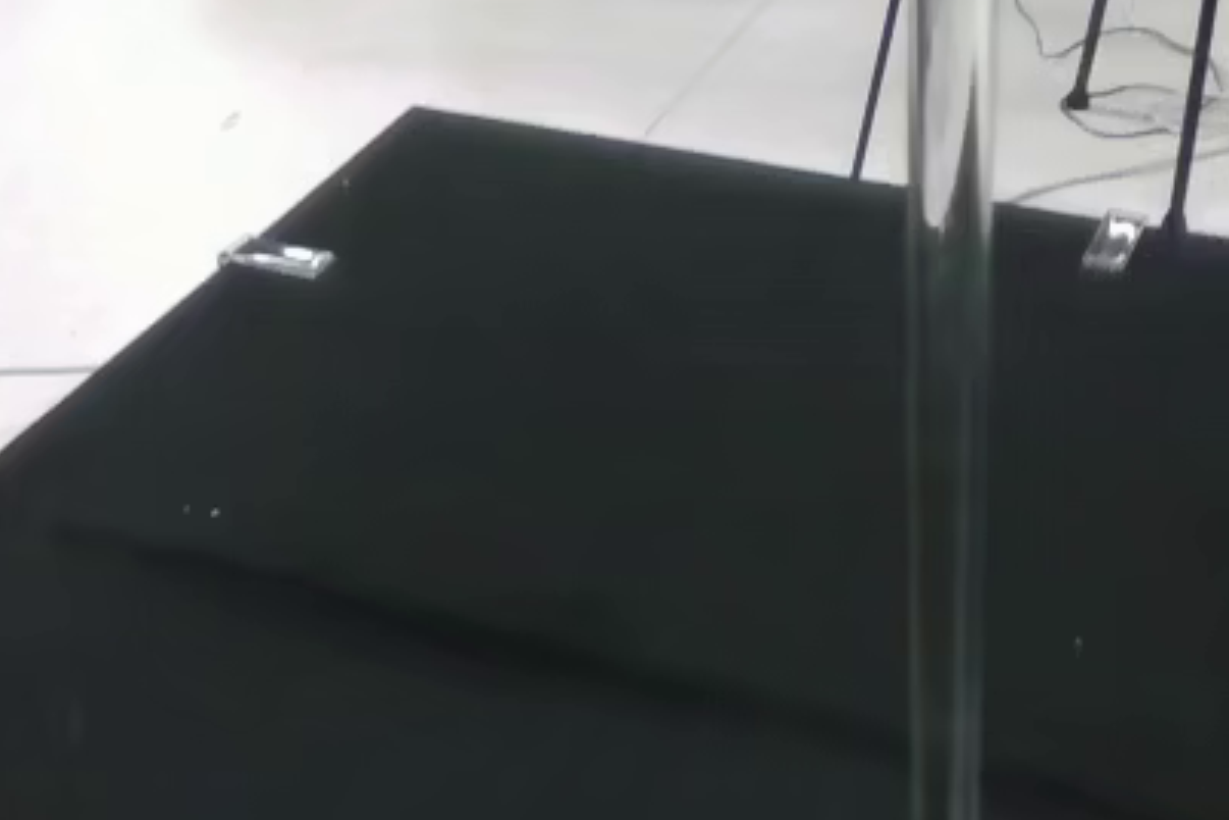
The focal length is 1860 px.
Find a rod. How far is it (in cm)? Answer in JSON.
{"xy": [955, 680], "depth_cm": 57.6}
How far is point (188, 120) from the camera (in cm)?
237.6
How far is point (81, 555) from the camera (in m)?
0.634
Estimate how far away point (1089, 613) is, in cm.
60.0
